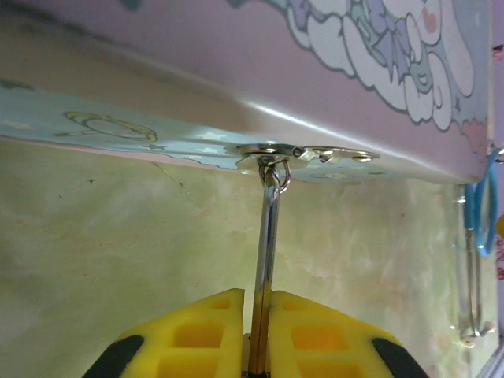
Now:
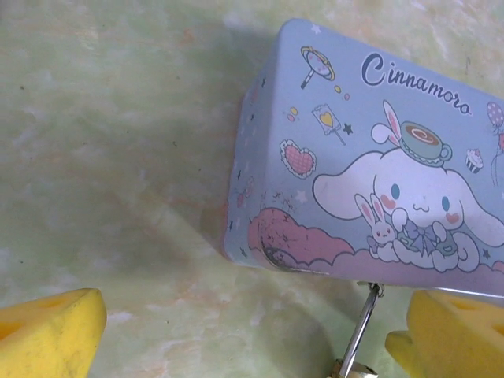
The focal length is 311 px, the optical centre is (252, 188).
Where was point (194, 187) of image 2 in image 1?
out of view
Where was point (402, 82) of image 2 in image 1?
out of view
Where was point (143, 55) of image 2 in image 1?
out of view
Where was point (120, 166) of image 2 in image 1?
out of view
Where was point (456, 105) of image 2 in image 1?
out of view
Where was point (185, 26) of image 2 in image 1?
out of view
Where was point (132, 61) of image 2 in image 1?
out of view
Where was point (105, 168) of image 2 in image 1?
out of view
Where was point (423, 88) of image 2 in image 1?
out of view
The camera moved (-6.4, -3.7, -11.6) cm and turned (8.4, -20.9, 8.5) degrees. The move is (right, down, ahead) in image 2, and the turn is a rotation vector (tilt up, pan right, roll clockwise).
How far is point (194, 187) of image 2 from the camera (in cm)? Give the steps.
In image 1: out of view, so can't triangulate
Estimated depth ≈ 19.9 cm
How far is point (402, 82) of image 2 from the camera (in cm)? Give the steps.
In image 1: out of view, so can't triangulate
Estimated depth ≈ 17.7 cm
